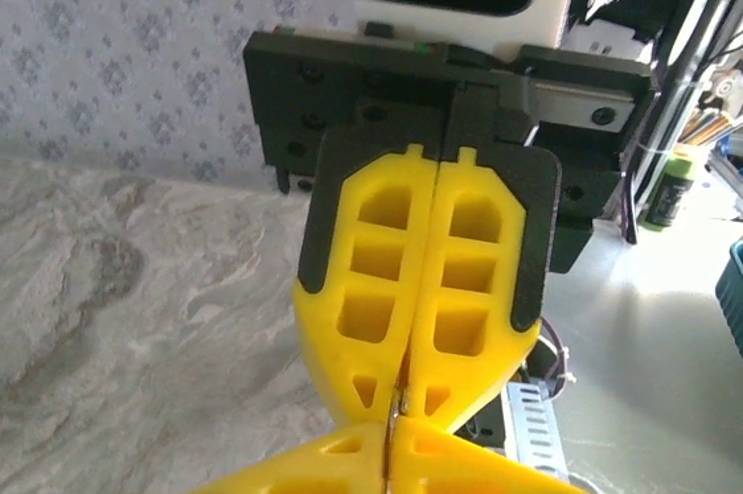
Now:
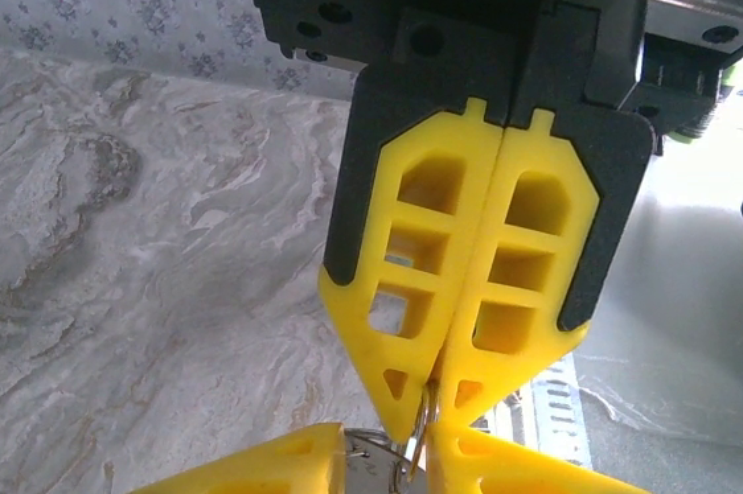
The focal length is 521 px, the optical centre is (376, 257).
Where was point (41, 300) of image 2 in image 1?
[38, 395]
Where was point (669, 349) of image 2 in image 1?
[656, 431]
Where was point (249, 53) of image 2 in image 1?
[247, 160]
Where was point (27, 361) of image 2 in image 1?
[19, 456]
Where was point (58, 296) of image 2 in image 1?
[55, 390]
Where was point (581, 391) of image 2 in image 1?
[570, 476]
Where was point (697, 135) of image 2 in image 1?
[667, 224]
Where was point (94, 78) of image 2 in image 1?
[103, 185]
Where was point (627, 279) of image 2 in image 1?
[610, 363]
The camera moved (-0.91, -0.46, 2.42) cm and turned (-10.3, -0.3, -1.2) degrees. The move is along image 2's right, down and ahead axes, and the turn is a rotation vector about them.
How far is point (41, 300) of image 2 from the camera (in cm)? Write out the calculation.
In image 1: (38, 395)
Lens distortion: small
Corrected for the turn = (38, 395) rotated by (10.3, 0.3, 1.2) degrees = (50, 291)
Disparity in x = 50 - 41 = 9 px, too small to triangulate
Depth by eye ≈ 40.2 cm
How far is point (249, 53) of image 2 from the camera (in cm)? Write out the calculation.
In image 1: (247, 160)
Lens distortion: small
Corrected for the turn = (247, 160) rotated by (10.3, 0.3, 1.2) degrees = (246, 56)
Disparity in x = 246 - 249 = -3 px, too small to triangulate
Depth by eye ≈ 69.0 cm
